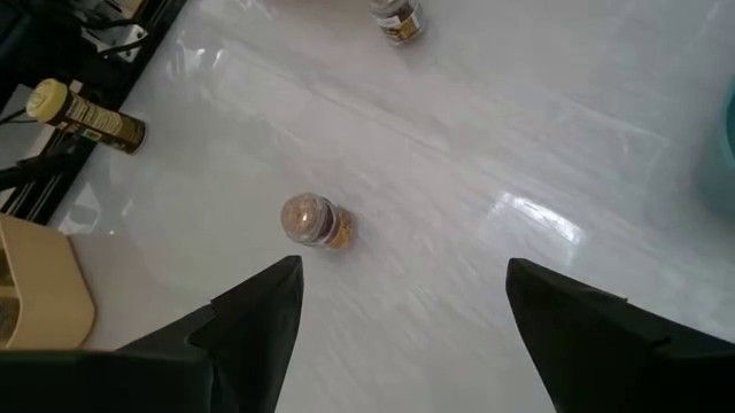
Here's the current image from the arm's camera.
Are the fingers to the right of the teal bin at (716, 171)? -> No
is the claw on the right of the jar at (317, 223)? -> Yes
